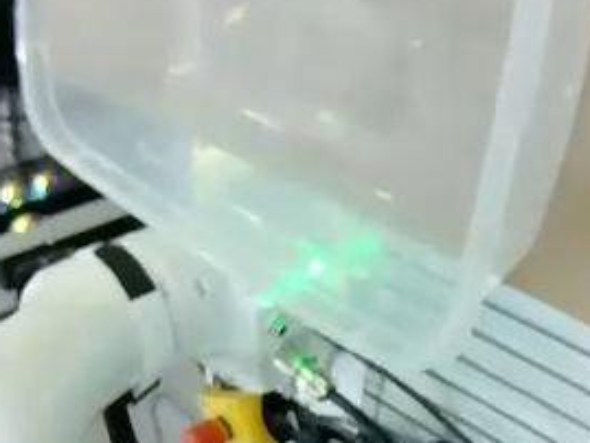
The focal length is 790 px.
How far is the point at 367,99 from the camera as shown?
1.402 ft

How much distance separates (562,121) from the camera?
1.087 ft

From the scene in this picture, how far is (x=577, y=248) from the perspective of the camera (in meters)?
0.360

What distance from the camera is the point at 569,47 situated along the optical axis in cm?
30.9

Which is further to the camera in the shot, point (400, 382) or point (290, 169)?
point (400, 382)

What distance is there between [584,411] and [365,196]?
0.831 ft

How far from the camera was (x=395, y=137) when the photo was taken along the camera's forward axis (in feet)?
1.383

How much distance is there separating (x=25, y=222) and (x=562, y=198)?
176.2 cm

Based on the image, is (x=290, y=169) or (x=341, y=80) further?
(x=290, y=169)

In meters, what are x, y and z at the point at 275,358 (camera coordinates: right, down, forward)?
(-0.018, 0.118, 0.680)

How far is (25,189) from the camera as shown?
206.0cm

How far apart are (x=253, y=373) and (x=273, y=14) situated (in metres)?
0.351

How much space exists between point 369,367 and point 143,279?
21.4cm

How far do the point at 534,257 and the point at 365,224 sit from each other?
11.0cm

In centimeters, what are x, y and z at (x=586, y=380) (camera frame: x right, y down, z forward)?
(21.0, 11.3, 54.1)

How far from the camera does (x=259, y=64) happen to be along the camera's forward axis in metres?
0.479

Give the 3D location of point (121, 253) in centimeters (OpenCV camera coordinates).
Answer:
(-13.2, 2.3, 59.5)

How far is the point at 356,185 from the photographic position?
0.452 m

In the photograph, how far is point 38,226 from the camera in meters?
1.882

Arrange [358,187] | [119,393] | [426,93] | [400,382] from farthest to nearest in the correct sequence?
[400,382] > [119,393] > [358,187] > [426,93]

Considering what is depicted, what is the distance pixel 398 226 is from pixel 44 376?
0.833 feet

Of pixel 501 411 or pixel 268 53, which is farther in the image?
pixel 501 411

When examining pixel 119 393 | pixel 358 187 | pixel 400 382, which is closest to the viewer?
pixel 358 187
